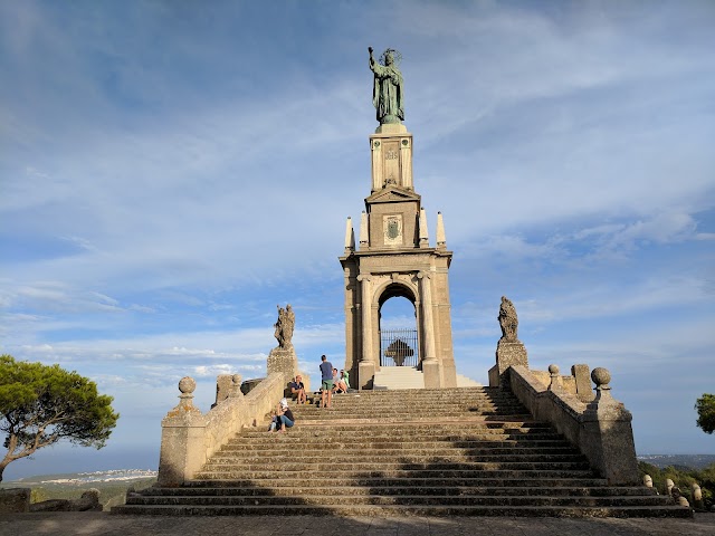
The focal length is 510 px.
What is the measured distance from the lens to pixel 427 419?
1305cm

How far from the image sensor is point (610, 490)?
8570 mm

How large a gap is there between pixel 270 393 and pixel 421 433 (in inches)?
229

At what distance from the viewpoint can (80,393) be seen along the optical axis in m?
25.3

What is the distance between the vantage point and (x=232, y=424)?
12.2 meters

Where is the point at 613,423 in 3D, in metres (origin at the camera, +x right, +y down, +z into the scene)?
(4.70, 2.86, 9.30)

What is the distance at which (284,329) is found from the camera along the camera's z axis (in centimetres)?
1800

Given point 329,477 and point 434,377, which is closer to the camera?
point 329,477

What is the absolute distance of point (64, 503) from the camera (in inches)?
428

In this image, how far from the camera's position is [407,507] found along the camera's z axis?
8219 mm

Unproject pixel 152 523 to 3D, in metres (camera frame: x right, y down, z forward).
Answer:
(-3.28, 4.08, 8.11)

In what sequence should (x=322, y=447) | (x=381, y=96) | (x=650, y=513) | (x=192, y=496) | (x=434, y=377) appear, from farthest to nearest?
(x=381, y=96) > (x=434, y=377) > (x=322, y=447) > (x=192, y=496) > (x=650, y=513)

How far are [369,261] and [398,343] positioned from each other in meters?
4.41

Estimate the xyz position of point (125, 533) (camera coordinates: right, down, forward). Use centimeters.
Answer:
(-339, 388, 743)

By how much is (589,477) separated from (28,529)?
9.34m

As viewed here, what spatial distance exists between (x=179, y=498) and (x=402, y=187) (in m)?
21.5

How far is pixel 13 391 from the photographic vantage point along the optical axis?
2275 cm

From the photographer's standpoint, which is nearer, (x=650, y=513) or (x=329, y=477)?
(x=650, y=513)

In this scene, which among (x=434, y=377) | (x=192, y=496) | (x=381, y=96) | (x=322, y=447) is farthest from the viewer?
(x=381, y=96)

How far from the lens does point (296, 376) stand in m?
16.6

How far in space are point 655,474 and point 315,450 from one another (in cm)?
3928

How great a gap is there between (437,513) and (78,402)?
76.2 feet

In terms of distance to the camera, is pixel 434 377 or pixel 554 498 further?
pixel 434 377
